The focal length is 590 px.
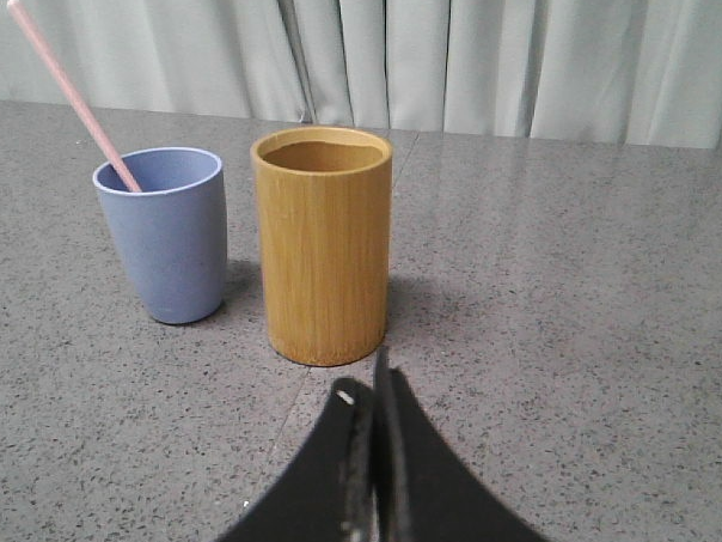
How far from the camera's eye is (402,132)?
30.08 inches

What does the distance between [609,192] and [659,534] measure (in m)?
0.400

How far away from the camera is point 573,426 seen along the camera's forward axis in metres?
0.330

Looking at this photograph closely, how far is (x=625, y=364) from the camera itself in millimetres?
375

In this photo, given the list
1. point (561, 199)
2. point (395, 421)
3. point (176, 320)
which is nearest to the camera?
point (395, 421)

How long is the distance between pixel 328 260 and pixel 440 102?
18.92 inches

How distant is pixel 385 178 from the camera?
0.331 m

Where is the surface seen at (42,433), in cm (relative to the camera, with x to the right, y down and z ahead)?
(-17.5, 8.9, 32.8)

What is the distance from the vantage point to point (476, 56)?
706mm

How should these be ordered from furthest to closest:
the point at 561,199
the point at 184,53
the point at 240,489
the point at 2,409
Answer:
the point at 184,53 → the point at 561,199 → the point at 2,409 → the point at 240,489

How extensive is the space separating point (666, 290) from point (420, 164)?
307 millimetres

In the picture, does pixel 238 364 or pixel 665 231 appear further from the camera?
pixel 665 231

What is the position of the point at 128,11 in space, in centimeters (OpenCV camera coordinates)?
(-31.0, -34.6, 78.5)

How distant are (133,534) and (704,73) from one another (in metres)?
0.711

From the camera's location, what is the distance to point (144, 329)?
0.407m

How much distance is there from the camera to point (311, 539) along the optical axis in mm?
65

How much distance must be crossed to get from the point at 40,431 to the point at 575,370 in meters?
0.315

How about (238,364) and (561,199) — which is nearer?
(238,364)

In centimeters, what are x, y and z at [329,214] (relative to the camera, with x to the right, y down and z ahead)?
(-1.7, -3.0, 31.7)

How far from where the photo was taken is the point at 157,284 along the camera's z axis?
385 millimetres

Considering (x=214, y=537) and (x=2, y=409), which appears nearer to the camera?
(x=214, y=537)

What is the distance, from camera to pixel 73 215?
56.0 cm
